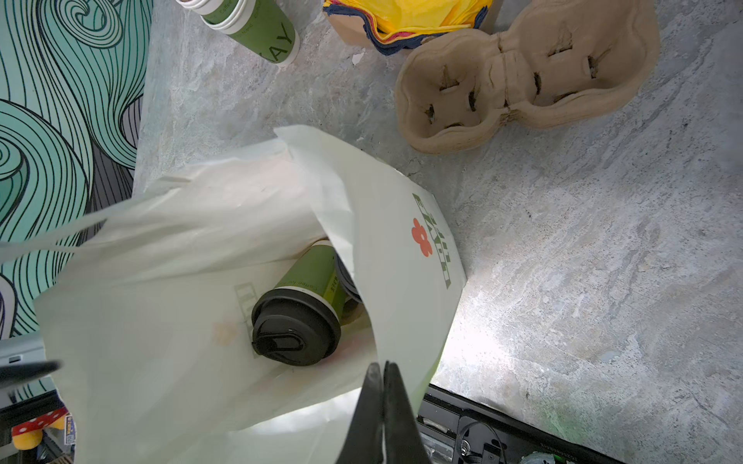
Question: In the picture, is moving to the brown pulp cup carrier from the centre a move towards or away from the left edge?
Answer: Away from.

Question: If the brown pulp cup carrier must end up exactly halfway across the photo, which way does it travel, right or left?
Answer: Left.

